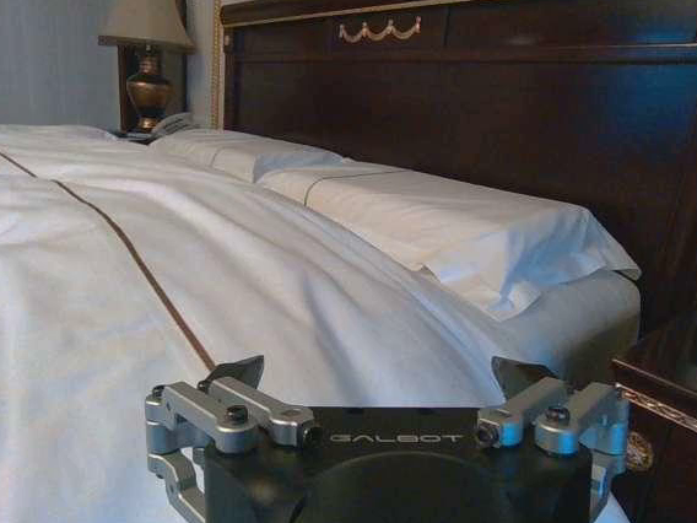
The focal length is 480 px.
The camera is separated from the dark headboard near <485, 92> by 1.18 m.
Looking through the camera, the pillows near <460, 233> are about 0.77 m away.
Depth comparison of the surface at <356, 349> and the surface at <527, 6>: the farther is the surface at <527, 6>.
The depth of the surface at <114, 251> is 0.41 m.
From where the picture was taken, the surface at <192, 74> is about 2.50 m away.
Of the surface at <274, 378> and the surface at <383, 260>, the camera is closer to the surface at <274, 378>.
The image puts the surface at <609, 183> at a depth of 0.99 m.
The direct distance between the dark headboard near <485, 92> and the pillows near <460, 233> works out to 0.58 m.
